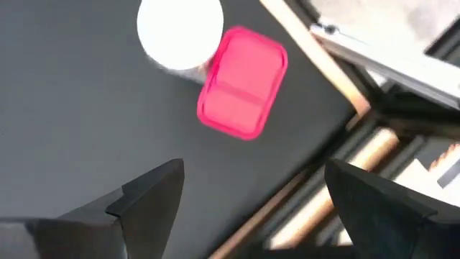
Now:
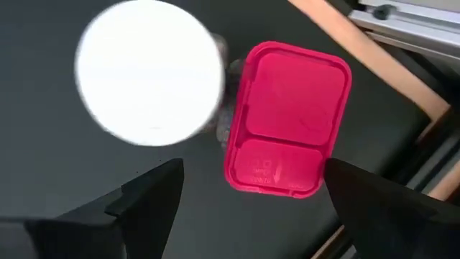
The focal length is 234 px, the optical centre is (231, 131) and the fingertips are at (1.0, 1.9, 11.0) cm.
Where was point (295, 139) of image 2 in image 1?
[246, 90]
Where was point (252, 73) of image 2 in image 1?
[225, 46]
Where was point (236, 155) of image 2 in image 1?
[207, 96]
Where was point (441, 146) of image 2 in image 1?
[356, 133]
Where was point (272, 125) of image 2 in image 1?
[233, 80]
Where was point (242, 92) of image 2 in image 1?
[217, 57]
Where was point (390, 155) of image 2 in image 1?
[327, 135]
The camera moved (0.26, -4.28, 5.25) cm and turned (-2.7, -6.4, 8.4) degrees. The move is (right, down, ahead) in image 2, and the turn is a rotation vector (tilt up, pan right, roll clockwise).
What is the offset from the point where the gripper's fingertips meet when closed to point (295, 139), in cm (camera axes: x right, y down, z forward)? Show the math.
In image 1: (246, 90)
Lens distortion: small
Without the rotation = (246, 90) rotated by (2.7, 6.4, -8.4) degrees = (266, 74)
Shift in y = 74 − 139 = -65 px
Pixels from centre = 74 − 131 = -57 px
Depth = (focal length × move down − pixels from centre × move ahead) ÷ shift = (234 × (-4.28) − (-57) × 5.25) ÷ (-65) = (-1001.52 − (-299.25)) ÷ (-65) = -702.27 ÷ (-65) = 10.8 cm
Right of the camera = (x − centre x) × depth ÷ focal length = (295 − 231) × 10.8 ÷ 234 = 3.0 cm
Down from the camera = (y − centre y) × depth ÷ focal length = (139 − 131) × 10.8 ÷ 234 = 0.4 cm
Offset = (right, down, depth) − fingertips = (3.0, 0.4, 10.8) − (1.0, 1.9, 11.0) = (2.0, -1.5, -0.2) cm
Between the fingers? maybe
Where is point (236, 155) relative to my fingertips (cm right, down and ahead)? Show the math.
In image 1: (207, 96)
Lens distortion: small
Without the rotation = (207, 96) rotated by (2.7, 6.4, -8.4) degrees = (227, 87)
Shift in y = 87 − 155 = -68 px
Pixels from centre = 87 − 131 = -44 px
Depth = (focal length × move down − pixels from centre × move ahead) ÷ shift = (234 × (-4.28) − (-44) × 5.25) ÷ (-68) = (-1001.52 − (-231)) ÷ (-68) = -770.52 ÷ (-68) = 11.3 cm
Right of the camera = (x − centre x) × depth ÷ focal length = (236 − 231) × 11.3 ÷ 234 = 0.2 cm
Down from the camera = (y − centre y) × depth ÷ focal length = (155 − 131) × 11.3 ÷ 234 = 1.2 cm
Offset = (right, down, depth) − fingertips = (0.2, 1.2, 11.3) − (1.0, 1.9, 11.0) = (-0.8, -0.7, 0.3) cm
Between the fingers? maybe
